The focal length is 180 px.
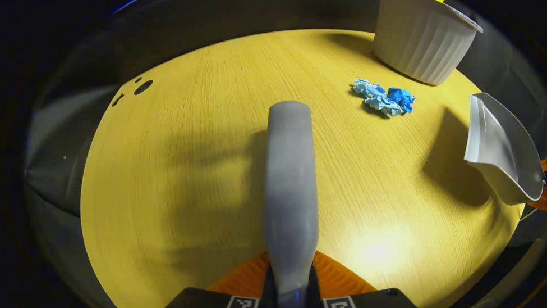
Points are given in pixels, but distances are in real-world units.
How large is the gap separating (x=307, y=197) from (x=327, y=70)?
24.1 centimetres

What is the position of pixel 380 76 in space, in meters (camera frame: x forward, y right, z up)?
(0.240, 0.175, 0.157)

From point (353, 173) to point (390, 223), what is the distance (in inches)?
2.56

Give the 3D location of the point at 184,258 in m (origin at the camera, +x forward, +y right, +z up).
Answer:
(0.127, -0.088, -0.107)

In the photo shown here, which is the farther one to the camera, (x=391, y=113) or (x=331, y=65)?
(x=331, y=65)

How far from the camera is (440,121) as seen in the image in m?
0.18

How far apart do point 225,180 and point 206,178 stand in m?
0.02

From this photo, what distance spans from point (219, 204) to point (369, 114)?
20.4 centimetres

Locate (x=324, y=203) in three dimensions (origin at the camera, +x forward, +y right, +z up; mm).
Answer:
(145, 44, -48)

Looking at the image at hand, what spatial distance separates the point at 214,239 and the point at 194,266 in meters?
0.04

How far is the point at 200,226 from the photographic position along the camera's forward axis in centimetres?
14.4

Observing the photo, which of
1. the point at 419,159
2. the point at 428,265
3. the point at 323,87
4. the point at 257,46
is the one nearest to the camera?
the point at 428,265

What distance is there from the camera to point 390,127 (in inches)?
7.16

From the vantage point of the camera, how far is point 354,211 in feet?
0.45

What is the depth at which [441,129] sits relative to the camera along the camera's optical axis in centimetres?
17.5

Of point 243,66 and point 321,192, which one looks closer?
point 321,192

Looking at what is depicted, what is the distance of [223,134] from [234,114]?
0.03 m

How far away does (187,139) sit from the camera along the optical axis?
0.650 feet

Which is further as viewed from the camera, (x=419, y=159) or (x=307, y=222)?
(x=419, y=159)

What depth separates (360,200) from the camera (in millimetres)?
142

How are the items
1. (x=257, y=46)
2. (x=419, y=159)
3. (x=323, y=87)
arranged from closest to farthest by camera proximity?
(x=419, y=159), (x=323, y=87), (x=257, y=46)

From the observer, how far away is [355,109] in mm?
200

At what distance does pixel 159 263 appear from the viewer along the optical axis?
12.4 centimetres
